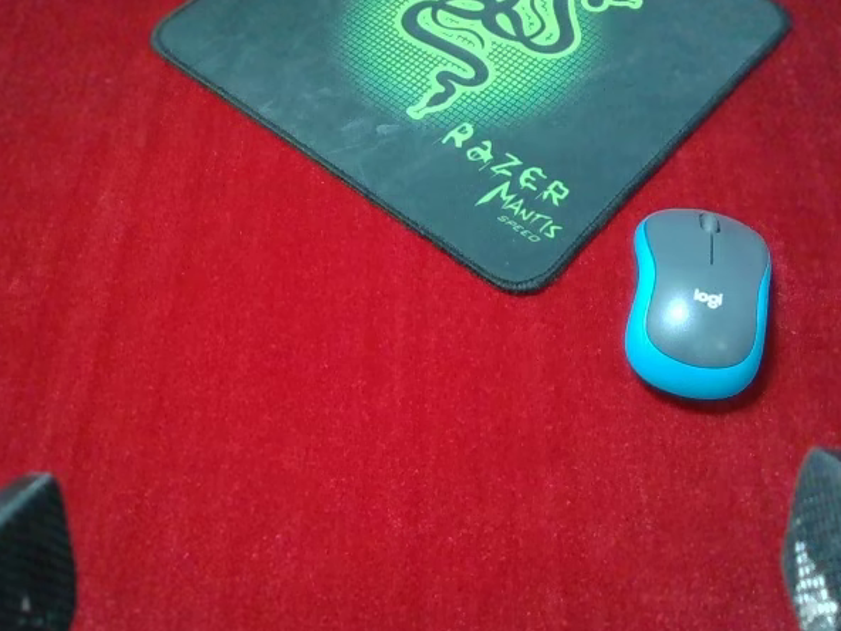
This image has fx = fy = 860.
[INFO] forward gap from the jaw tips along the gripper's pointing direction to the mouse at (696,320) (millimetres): 218
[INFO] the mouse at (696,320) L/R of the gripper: right
